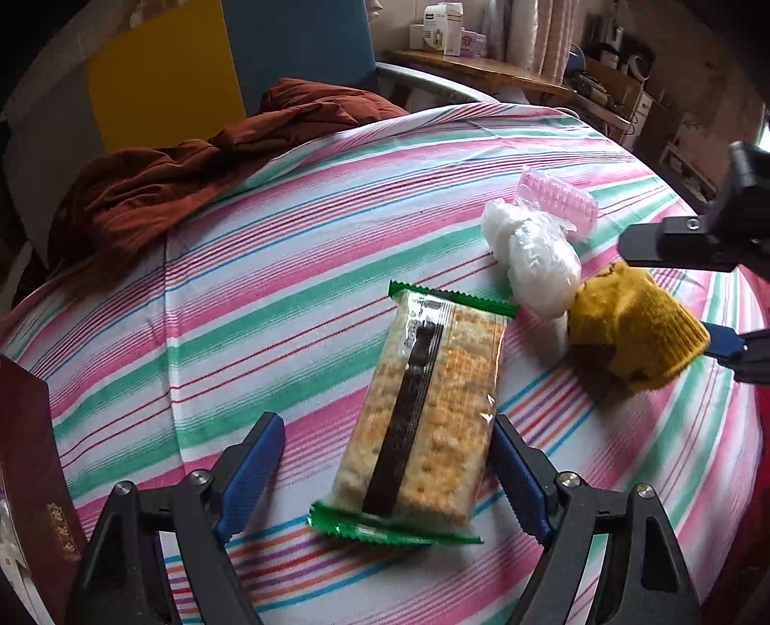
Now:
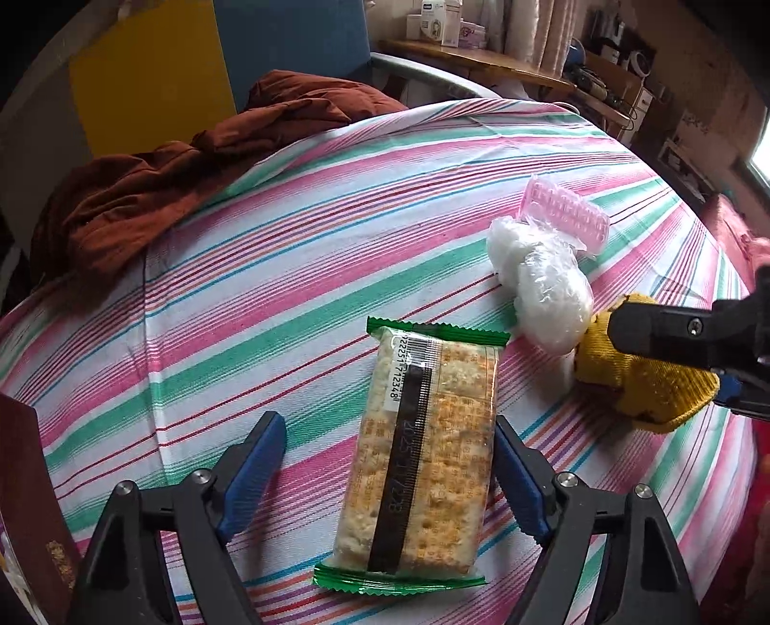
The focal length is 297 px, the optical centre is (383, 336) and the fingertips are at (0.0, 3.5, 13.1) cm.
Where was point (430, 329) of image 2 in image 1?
[444, 294]
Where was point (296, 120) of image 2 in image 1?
[307, 122]
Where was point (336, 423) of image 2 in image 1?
[344, 378]
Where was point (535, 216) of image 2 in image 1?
[525, 197]
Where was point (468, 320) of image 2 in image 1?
[469, 291]
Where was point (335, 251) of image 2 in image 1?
[344, 233]
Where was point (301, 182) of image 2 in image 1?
[314, 177]
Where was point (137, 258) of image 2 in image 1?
[158, 242]
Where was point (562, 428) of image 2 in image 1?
[559, 389]
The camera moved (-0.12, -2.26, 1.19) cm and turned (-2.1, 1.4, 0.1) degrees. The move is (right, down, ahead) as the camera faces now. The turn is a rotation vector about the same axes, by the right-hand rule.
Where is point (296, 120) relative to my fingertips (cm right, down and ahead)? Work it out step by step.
Match in image 1: (307, 122)
Lens distortion: too large to triangulate
Estimated depth ≈ 19.2 cm
Right of the camera ≈ -7.3 cm
Down from the camera ≈ -18.2 cm
Offset = (right, down, depth) - fingertips = (-7.3, -18.2, 19.2) - (0.0, 3.5, 13.1) = (-7.3, -21.7, 6.1) cm
Between the fingers? no
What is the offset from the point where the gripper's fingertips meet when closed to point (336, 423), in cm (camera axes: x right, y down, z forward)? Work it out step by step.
Match in image 1: (344, 378)
Lens distortion: small
With the camera's turn undone = (344, 378) rotated by (2.1, -1.4, -0.1) degrees = (337, 367)
Shift in y = 367 - 423 = -56 px
Pixels from centre = 367 - 336 = 31 px
Depth = (focal length * move down - pixels from centre * move ahead) / shift = (297 * (-2.26) - 31 * 1.19) / (-56) = (-671.22 - 36.89) / (-56) = -708.11 / (-56) = 12.6 cm
Right of the camera = (x - centre x) * depth / focal length = (336 - 383) * 12.6 / 297 = -2.0 cm
Down from the camera = (y - centre y) * depth / focal length = (423 - 336) * 12.6 / 297 = 3.7 cm
Offset = (right, down, depth) - fingertips = (-2.0, 3.7, 12.6) - (0.0, 3.5, 13.1) = (-2.0, 0.2, -0.5) cm
Between the fingers? maybe
